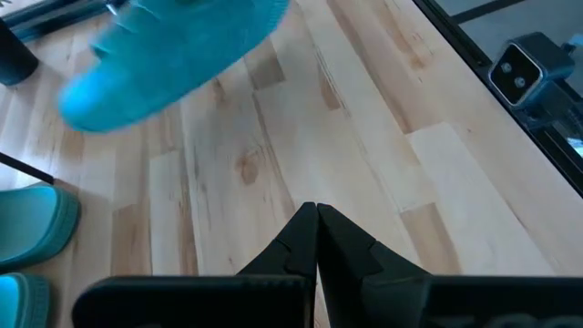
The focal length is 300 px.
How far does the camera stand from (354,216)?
0.26 meters

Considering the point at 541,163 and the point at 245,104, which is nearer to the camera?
the point at 541,163

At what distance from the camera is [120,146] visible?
1.144 ft

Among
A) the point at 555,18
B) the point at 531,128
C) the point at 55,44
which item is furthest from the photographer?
the point at 555,18

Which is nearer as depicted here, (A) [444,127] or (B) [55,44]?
(A) [444,127]

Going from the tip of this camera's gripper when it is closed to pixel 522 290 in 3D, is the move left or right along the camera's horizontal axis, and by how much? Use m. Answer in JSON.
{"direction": "right", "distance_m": 0.017}

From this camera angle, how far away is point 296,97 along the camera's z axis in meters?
0.33

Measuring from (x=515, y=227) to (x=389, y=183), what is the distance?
0.10 meters

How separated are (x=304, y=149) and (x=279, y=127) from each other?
4.2 cm

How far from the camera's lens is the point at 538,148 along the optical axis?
0.25 meters

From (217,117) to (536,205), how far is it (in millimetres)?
313

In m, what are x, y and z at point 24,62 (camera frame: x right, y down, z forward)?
(-0.411, -0.159, 0.446)

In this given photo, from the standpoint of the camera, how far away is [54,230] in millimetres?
287

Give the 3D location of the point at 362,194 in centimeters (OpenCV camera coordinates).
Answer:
(6.1, 2.5, 26.3)

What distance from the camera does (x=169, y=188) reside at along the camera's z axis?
1.007 ft

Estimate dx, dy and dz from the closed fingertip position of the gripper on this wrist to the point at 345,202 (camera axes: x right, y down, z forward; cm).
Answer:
(3.6, 1.3, 15.3)

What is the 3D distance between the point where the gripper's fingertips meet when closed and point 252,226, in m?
0.17

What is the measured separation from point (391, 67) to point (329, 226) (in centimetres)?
28.7

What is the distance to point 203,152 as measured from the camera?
12.59 inches

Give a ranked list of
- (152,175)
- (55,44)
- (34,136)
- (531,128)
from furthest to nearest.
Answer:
(55,44) > (34,136) > (152,175) > (531,128)

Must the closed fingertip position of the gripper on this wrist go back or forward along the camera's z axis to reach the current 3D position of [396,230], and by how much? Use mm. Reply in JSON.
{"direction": "forward", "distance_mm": 133}

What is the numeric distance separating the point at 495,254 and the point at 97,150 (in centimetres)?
42.0

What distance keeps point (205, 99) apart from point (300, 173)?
0.16 metres

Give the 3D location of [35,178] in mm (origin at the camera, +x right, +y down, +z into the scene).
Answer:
(-291, 13, 329)

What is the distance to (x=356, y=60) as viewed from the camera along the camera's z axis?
1.109 ft

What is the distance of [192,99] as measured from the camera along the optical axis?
361mm
